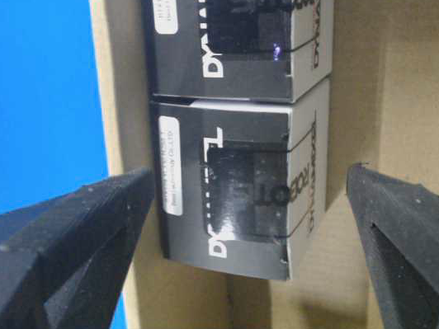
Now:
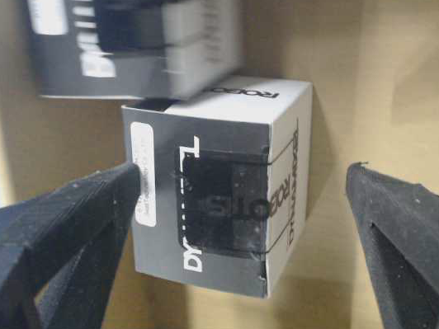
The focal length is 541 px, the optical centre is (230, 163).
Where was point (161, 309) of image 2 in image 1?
[234, 314]
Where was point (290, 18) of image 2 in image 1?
[395, 25]
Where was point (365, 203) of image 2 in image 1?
on the gripper
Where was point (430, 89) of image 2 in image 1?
out of view
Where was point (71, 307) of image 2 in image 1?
on the gripper
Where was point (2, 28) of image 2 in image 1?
[122, 27]
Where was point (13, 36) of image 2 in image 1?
[131, 36]
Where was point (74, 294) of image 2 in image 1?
on the gripper
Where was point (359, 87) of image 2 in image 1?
out of view
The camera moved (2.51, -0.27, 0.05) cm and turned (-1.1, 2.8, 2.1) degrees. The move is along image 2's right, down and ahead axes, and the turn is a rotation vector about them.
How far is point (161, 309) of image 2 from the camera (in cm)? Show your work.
In image 1: (234, 314)
Lens distortion: small
Corrected for the turn = (234, 314) rotated by (1.1, -2.8, -2.1) degrees = (213, 303)
Shift in x = 213 - 161 = 52 px
Pixels from centre = 213 - 230 = -17 px
Depth = (focal length * move right - pixels from centre * move ahead) / shift = (541 * 2.51 - (-17) * 0.05) / 52 = (1357.91 - (-0.85)) / 52 = 1358.76 / 52 = 26.1 cm
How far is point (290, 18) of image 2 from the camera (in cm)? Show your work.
In image 1: (395, 25)
Lens distortion: small
Corrected for the turn = (395, 25) rotated by (1.1, -2.8, -2.1) degrees = (362, 10)
Shift in x = 362 - 290 = 72 px
Pixels from centre = 362 - 230 = 132 px
Depth = (focal length * move right - pixels from centre * move ahead) / shift = (541 * 2.51 - 132 * 0.05) / 72 = (1357.91 - 6.6) / 72 = 1351.31 / 72 = 18.8 cm
